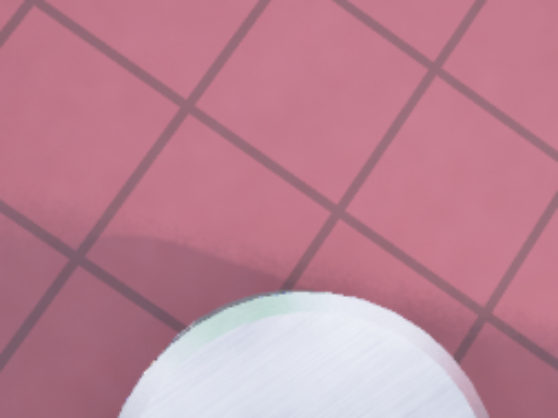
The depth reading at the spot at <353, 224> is 15.1 centimetres.
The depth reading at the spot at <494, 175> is 15.7 centimetres.
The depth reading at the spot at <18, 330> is 13.8 centimetres.
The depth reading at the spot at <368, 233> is 15.1 centimetres.
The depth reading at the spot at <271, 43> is 15.6 centimetres.
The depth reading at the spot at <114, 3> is 15.2 centimetres.
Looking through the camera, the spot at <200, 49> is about 15.3 centimetres away.
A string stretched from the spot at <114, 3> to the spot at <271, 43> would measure 4.4 centimetres.
